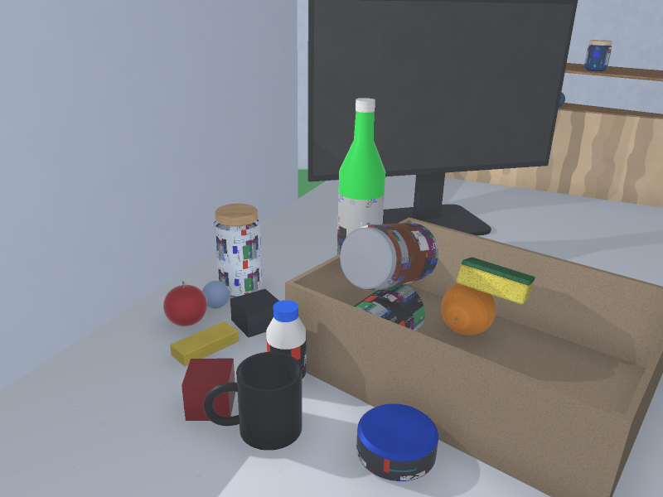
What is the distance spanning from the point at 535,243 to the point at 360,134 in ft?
1.55

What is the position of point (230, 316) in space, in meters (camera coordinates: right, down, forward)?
(-0.153, 0.103, 0.863)

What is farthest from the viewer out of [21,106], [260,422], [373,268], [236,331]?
[21,106]

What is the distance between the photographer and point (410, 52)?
105.9 cm

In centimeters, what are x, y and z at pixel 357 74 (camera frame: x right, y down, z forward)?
(4.8, -32.2, 104.8)

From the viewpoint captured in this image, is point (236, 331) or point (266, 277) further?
point (266, 277)

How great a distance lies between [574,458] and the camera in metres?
0.53

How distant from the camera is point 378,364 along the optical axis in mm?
652

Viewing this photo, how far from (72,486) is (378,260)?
40.7 cm

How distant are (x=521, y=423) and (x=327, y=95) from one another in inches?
27.44

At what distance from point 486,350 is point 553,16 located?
2.333 ft

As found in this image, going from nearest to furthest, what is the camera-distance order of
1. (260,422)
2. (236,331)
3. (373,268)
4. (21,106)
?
(260,422)
(373,268)
(236,331)
(21,106)

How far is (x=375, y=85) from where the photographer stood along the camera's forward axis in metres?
1.07

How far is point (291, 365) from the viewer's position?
2.089 ft

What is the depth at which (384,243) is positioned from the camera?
0.69 metres

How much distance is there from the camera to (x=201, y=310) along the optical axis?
2.684 ft

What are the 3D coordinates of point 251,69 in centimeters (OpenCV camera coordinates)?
(-19.8, -44.5, 140.8)

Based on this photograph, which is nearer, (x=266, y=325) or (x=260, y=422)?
(x=260, y=422)

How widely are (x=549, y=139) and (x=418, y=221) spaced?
49.3 cm

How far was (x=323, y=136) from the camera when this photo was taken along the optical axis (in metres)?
1.08

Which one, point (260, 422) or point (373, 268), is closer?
point (260, 422)

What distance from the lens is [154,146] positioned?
1136 mm

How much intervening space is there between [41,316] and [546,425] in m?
0.81
